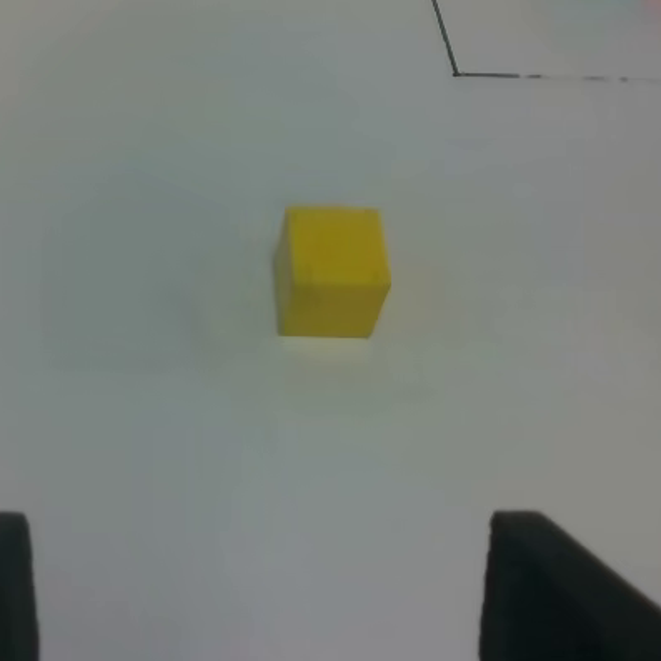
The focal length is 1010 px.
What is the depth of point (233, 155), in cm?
47.4
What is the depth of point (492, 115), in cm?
51.2
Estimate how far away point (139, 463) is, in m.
0.374
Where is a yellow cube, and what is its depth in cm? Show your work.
Position in the image: (333, 275)
Endpoints: (332, 207), (332, 335)
Size in pixels = 335 − 207 = 128 px
Real size ≈ 5.2 cm
Distance = focal length × real size ÷ size in pixels = 1010 × 5.2 ÷ 128 = 41.0 cm
